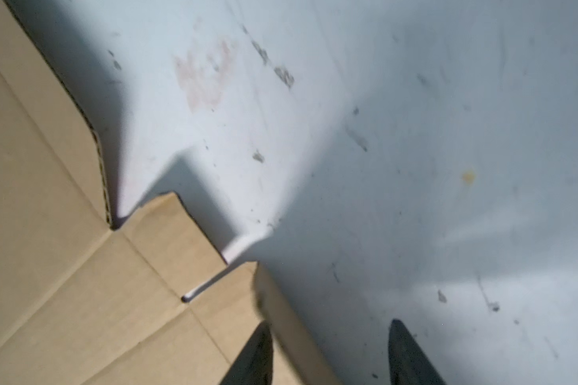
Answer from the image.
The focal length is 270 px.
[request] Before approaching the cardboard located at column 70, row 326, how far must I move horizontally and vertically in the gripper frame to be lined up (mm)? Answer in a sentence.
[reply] Move 142 mm to the left and 47 mm down.
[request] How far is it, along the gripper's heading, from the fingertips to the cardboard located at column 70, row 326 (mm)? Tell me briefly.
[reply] Close to 39 mm.
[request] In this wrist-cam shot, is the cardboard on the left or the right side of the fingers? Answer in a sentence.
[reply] The answer is left.
